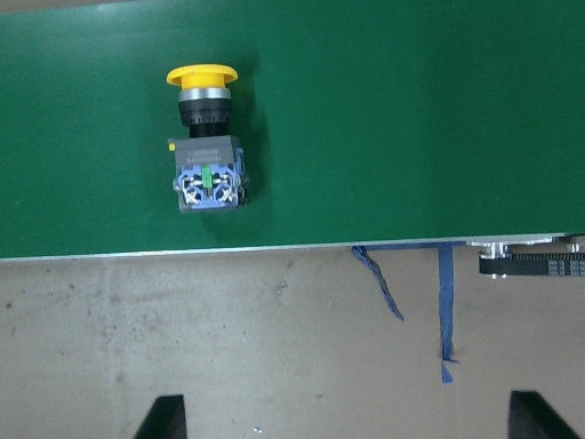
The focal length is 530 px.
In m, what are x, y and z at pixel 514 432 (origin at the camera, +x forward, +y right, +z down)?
(0.140, 0.059, 0.057)

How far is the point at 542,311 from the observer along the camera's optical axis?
371mm

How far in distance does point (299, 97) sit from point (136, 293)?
199mm

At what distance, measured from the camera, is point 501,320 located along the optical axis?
37.5 centimetres

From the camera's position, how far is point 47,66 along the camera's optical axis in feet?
1.065

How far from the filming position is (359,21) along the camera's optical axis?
0.302m

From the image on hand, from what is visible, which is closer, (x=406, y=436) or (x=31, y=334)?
(x=406, y=436)

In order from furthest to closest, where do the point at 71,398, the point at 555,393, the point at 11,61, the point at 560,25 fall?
1. the point at 71,398
2. the point at 555,393
3. the point at 11,61
4. the point at 560,25

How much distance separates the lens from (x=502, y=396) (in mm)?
378

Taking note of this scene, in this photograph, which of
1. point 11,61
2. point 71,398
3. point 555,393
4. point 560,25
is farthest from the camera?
point 71,398

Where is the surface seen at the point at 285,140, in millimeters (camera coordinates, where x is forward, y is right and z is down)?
(311, -4, -47)

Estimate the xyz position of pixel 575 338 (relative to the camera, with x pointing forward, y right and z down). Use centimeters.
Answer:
(37.0, 19.9, 8.4)

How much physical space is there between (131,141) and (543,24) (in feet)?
0.806

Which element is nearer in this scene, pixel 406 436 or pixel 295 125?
pixel 295 125

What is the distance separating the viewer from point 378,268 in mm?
382

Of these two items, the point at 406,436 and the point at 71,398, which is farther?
the point at 71,398

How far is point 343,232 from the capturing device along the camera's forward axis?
0.308m

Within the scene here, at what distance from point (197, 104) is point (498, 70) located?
16.9 centimetres

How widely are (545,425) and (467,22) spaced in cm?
23.8

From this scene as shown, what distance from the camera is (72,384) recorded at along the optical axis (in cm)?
41.3

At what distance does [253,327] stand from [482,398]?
6.82 inches

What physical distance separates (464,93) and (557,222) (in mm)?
89

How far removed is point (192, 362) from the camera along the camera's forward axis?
402 millimetres
